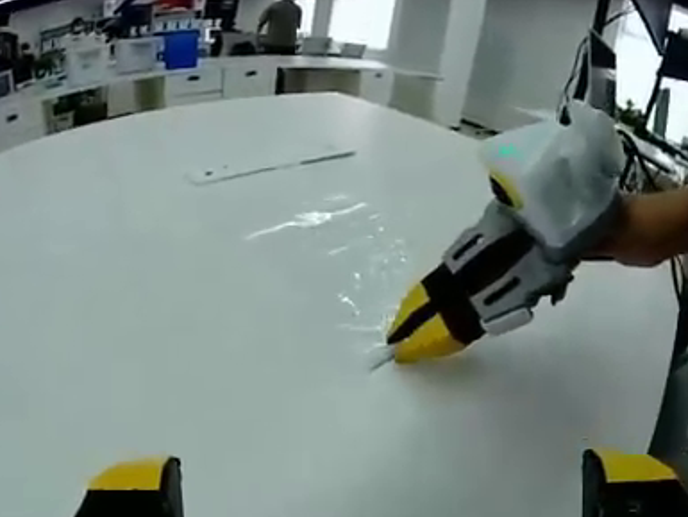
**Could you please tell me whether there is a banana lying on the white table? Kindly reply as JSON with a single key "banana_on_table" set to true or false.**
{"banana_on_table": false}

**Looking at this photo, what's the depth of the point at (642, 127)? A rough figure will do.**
133 centimeters

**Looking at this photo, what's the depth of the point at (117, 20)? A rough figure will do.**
401 centimeters

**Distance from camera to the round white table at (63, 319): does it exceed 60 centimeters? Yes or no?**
no

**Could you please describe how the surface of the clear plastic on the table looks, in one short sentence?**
It looks shiny and wrinkled, with bright streaks of reflected light.

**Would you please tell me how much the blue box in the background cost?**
Can't tell from the photo.

